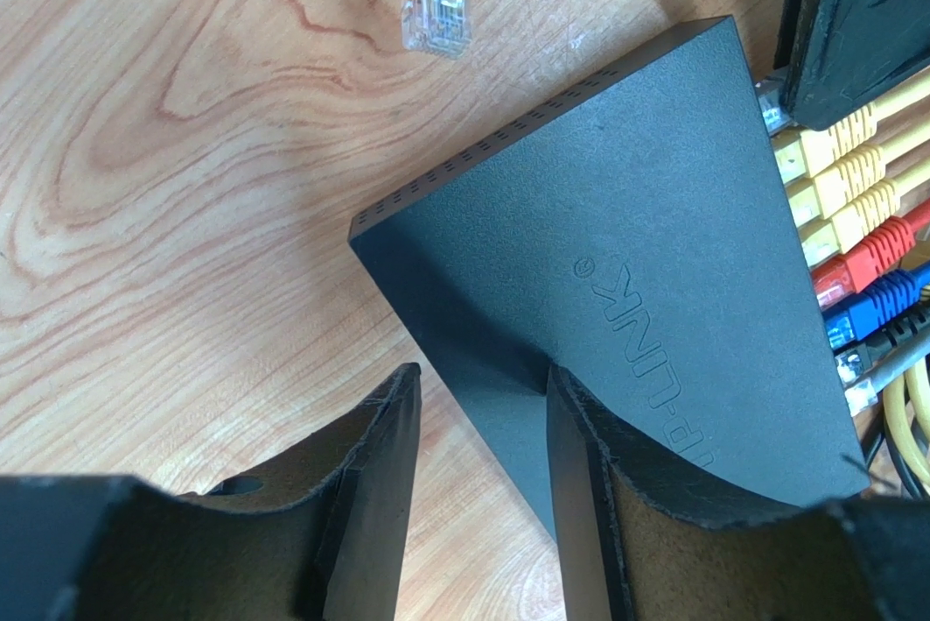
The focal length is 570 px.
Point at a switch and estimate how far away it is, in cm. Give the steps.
Pixel: (601, 227)
Opposite edges: (429, 360), (800, 249)
Apparent size = sqrt((800 - 429)^2 + (360 - 249)^2) = 387 px
True size ≈ 10.1 cm
Depth = focal length * true size / apparent size = 570 * 10.1 / 387 = 14.9 cm
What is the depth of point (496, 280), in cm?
13.9
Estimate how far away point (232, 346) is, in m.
0.160
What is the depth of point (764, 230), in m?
0.144
